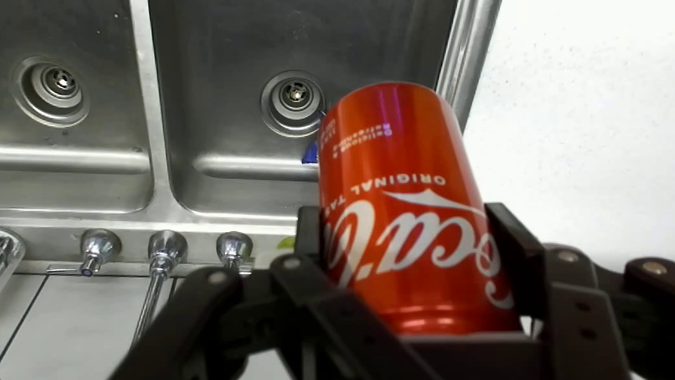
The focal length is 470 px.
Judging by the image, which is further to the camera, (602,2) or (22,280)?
(22,280)

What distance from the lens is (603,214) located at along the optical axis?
779 millimetres

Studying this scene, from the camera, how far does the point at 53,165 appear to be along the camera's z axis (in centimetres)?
74.0

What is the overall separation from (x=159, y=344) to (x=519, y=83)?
2.043 ft

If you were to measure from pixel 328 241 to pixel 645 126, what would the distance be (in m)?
0.696

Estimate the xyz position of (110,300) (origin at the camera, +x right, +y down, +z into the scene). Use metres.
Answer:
(-0.357, 0.174, 0.726)

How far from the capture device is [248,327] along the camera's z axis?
0.382 feet

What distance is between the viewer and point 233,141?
2.543 feet

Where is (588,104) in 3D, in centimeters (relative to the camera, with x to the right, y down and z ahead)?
(33.9, -11.6, 65.4)

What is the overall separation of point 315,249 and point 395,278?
2.5 cm

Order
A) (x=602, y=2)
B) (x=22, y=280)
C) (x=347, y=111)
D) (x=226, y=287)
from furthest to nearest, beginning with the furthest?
(x=22, y=280)
(x=602, y=2)
(x=347, y=111)
(x=226, y=287)

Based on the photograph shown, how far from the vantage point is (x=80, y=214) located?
0.689 m

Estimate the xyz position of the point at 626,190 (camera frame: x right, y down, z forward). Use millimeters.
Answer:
(445, 0, 751)

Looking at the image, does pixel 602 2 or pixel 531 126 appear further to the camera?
pixel 531 126

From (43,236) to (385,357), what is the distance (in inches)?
30.05

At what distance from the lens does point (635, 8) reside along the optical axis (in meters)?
0.579

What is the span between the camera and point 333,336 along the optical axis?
8.8cm

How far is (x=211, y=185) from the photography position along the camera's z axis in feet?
2.505

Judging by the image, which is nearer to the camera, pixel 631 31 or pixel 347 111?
pixel 347 111

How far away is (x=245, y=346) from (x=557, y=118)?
0.649 meters

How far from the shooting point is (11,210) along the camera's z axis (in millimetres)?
679

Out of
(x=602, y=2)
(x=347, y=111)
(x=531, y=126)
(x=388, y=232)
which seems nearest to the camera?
(x=388, y=232)

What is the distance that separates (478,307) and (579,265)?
26 mm
